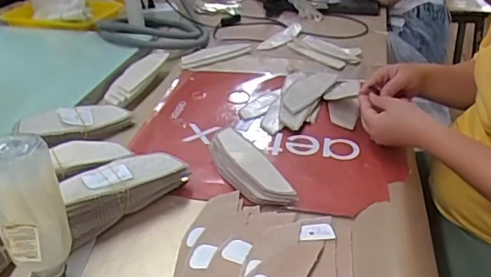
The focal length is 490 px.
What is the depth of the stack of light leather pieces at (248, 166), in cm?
69.7
